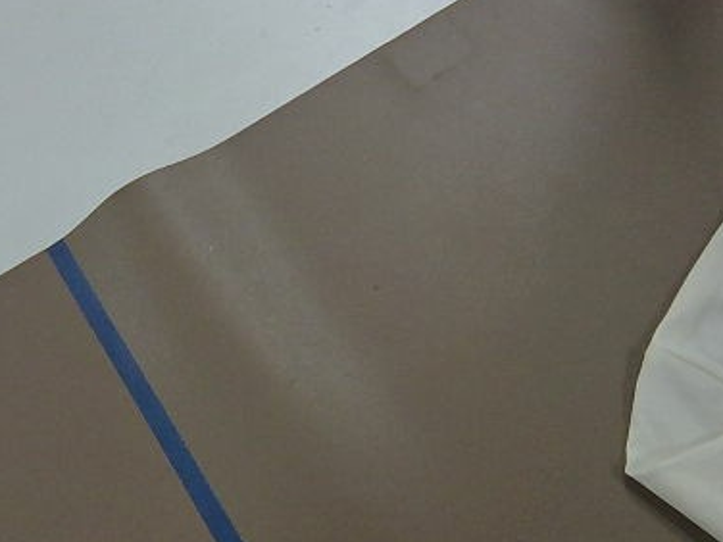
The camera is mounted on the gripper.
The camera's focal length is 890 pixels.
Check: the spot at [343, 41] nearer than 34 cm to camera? no
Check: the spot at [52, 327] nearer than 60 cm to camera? yes
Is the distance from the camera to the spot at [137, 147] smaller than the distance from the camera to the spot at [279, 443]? no
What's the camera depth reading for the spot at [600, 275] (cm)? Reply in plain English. I'd estimate 42.7 cm.
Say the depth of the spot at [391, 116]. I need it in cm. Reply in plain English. Maybe 47.2 cm.
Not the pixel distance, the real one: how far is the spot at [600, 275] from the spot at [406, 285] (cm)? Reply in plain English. It comes to 9.3 cm.
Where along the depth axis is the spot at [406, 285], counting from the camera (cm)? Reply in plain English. The depth is 43.3 cm.
